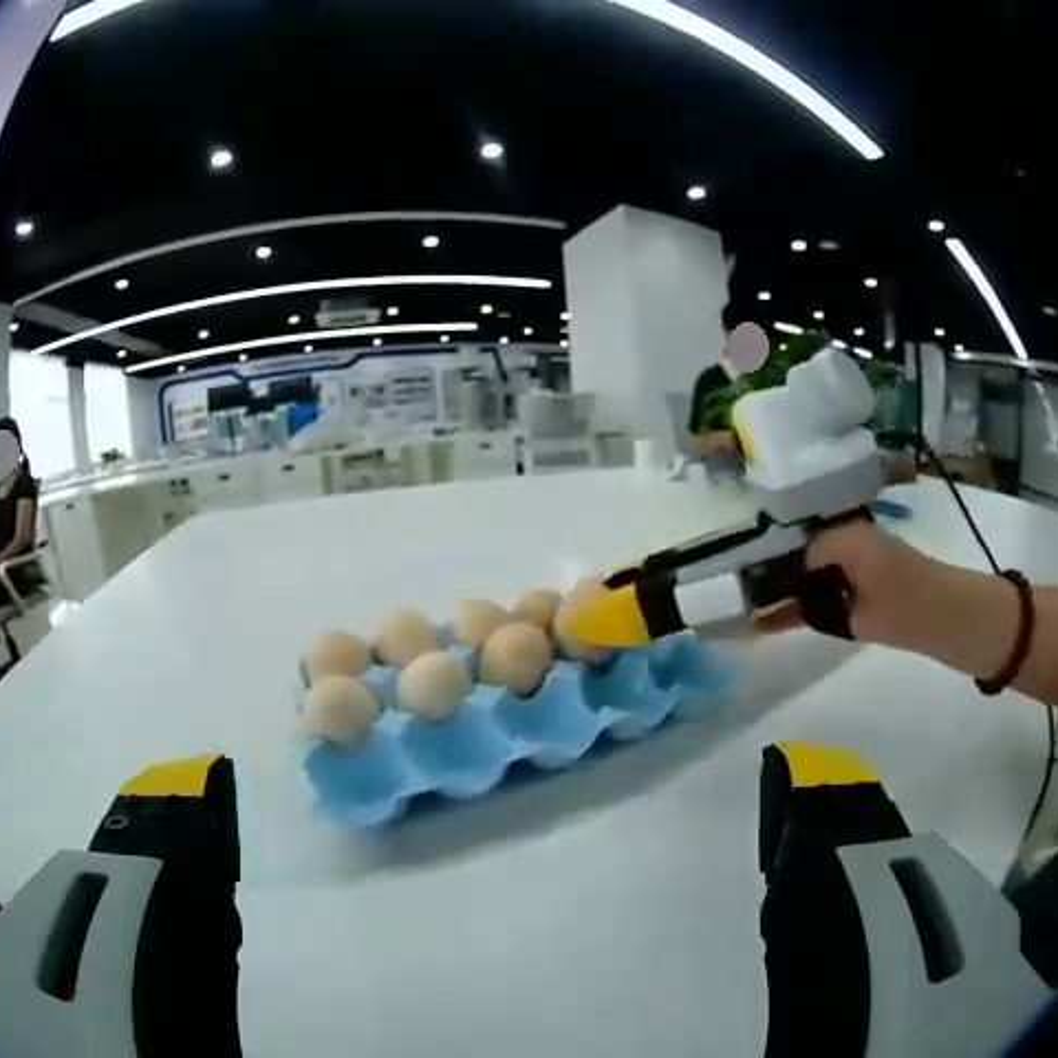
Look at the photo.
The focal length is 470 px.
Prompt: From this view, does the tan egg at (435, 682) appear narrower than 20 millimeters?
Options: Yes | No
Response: No

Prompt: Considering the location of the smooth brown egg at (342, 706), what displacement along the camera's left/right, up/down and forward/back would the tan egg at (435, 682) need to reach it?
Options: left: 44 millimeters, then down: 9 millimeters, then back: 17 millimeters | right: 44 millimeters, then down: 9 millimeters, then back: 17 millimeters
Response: left: 44 millimeters, then down: 9 millimeters, then back: 17 millimeters

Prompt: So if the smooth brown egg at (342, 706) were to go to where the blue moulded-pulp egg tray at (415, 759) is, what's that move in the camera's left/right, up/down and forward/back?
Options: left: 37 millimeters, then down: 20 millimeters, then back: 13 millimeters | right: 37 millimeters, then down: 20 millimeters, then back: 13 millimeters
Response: right: 37 millimeters, then down: 20 millimeters, then back: 13 millimeters

